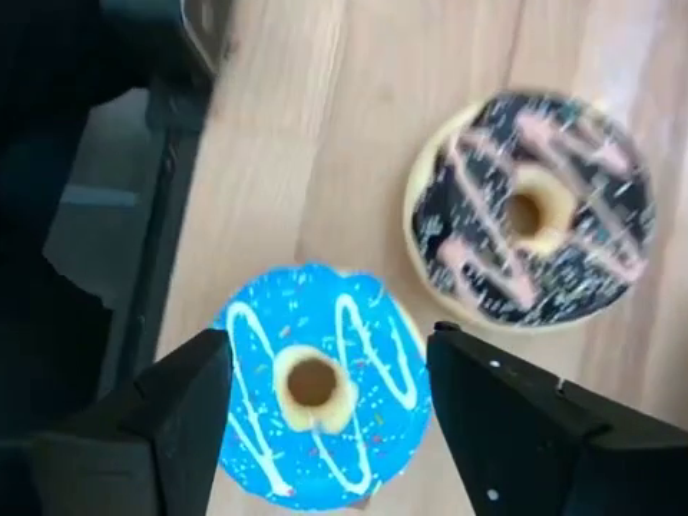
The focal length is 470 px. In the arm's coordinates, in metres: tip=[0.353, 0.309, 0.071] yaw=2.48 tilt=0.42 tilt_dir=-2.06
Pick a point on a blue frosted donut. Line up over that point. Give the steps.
Blue frosted donut: at (321, 308)
Where the gripper would land: (326, 324)
Error right in the picture ~ -0.001 m
Error up in the picture ~ 0.005 m
Picture right, in the arm's axes = (cos(yaw), sin(yaw)) = (cos(2.48), sin(2.48)) = (-0.789, 0.614)
Picture up, in the arm's axes = (-sin(yaw), cos(yaw)) = (-0.614, -0.789)
Move = error right * picture right + error up * picture up = -0.001 * (-0.789, 0.614) + 0.005 * (-0.614, -0.789) = (-0.002, -0.005) m
Target = tip + move = (0.353, 0.309) + (-0.002, -0.005) = (0.351, 0.304) m
Length of the move = sqrt((-0.002)**2 + (-0.005)**2) = 0.005 m
Lined up already (within 0.02 m)? 0.005 < 0.02, so yes
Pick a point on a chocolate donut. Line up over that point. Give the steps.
Chocolate donut: at (529, 208)
Where the gripper would land: (326, 324)
Error right in the picture ~ 0.070 m
Error up in the picture ~ 0.040 m
Picture right, in the arm's axes = (cos(yaw), sin(yaw)) = (cos(2.48), sin(2.48)) = (-0.789, 0.614)
Picture up, in the arm's axes = (-sin(yaw), cos(yaw)) = (-0.614, -0.789)
Move = error right * picture right + error up * picture up = 0.070 * (-0.789, 0.614) + 0.040 * (-0.614, -0.789) = (-0.080, 0.011) m
Target = tip + move = (0.353, 0.309) + (-0.080, 0.011) = (0.273, 0.320) m
Length of the move = sqrt((-0.080)**2 + 0.011**2) = 0.081 m
Lined up already (within 0.02 m)? 0.081 >= 0.02, so no
